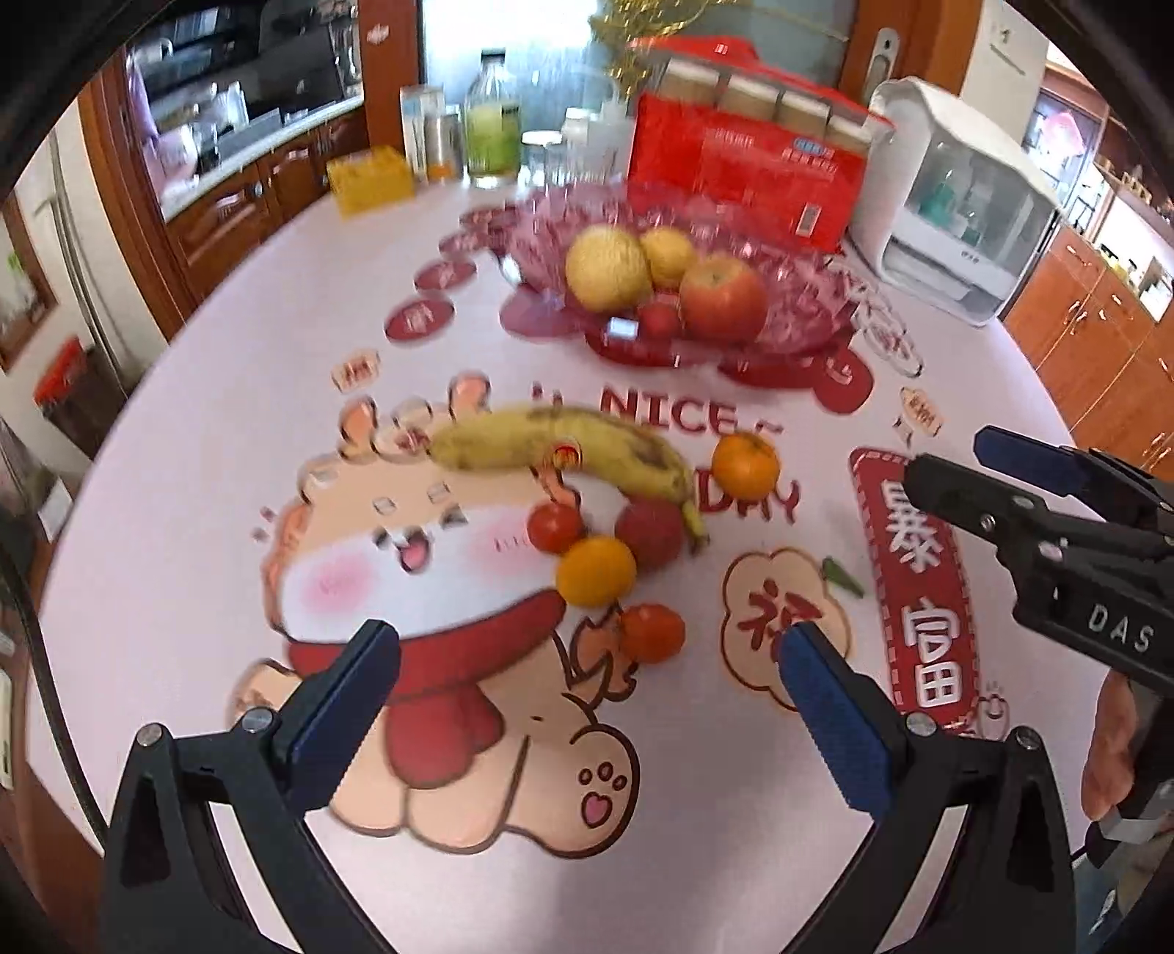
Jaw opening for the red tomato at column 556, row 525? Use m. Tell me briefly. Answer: About 0.027 m, judging by the image.
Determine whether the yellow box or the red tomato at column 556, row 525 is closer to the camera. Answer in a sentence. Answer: The red tomato is nearer.
